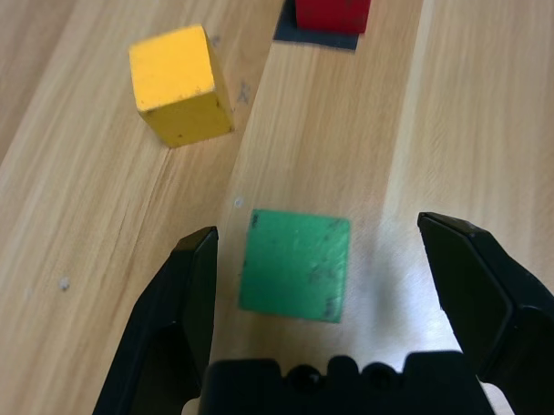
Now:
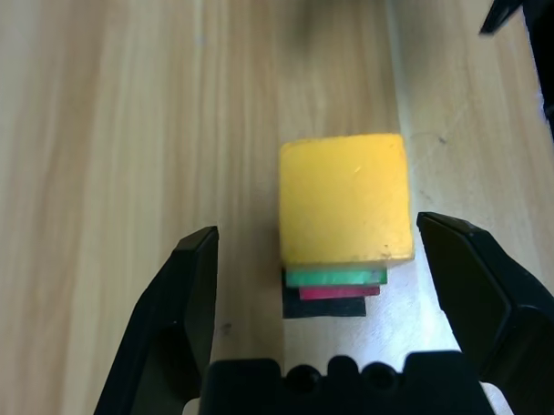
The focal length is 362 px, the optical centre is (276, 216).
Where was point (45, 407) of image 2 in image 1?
[37, 64]
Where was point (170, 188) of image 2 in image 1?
out of view
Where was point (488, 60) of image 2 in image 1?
out of view
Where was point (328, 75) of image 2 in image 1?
out of view
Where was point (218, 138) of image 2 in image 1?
out of view
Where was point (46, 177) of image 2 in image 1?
out of view
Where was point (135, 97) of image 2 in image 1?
out of view
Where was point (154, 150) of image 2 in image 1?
out of view
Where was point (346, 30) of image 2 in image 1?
out of view
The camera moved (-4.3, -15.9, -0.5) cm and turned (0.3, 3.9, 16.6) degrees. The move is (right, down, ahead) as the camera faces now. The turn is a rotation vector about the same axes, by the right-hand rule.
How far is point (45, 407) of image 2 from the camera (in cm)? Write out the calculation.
Same point in image 1: (37, 64)
Lens distortion: small
With the camera's turn undone = (37, 64) rotated by (-0.3, -3.9, -16.6) degrees = (-35, 140)
Disparity in y = 140 − 407 = -267 px
Pixels from centre = 140 − 216 = -76 px
Depth = (focal length × move down − pixels from centre × move ahead) / disparity = (362 × (-15.9) − (-76) × (-0.5)) / (-267) = (-5755.8 − 38) / (-267) = -5793.8 / (-267) = 21.7 cm
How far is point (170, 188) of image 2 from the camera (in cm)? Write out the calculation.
Same point in image 1: out of view, so can't triangulate
Estimated depth ≈ 24.2 cm
